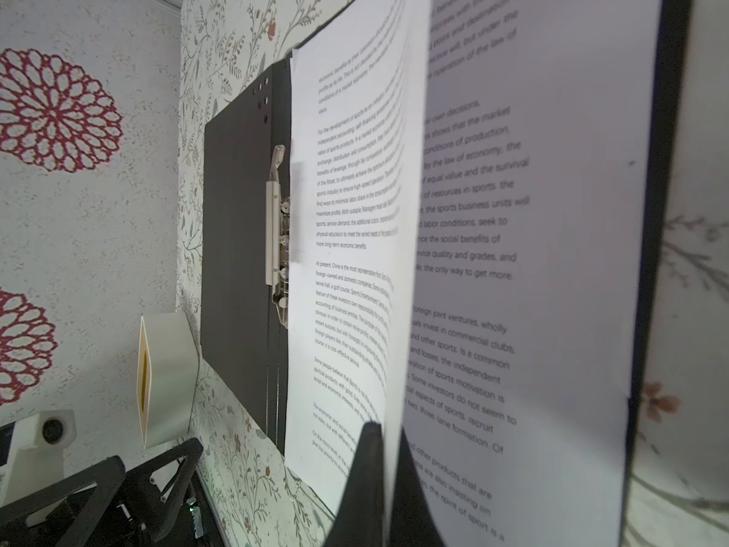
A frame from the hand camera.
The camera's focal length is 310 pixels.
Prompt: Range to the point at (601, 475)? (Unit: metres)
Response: Roughly 0.092 metres from the viewpoint.

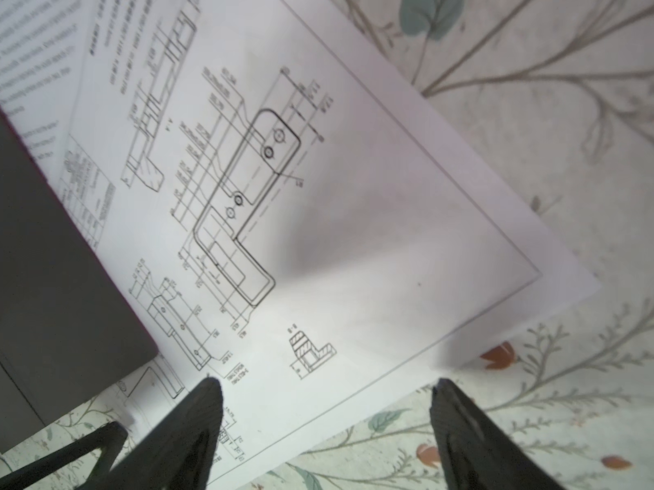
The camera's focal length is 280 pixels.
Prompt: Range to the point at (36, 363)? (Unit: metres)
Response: Roughly 0.251 metres from the viewpoint.

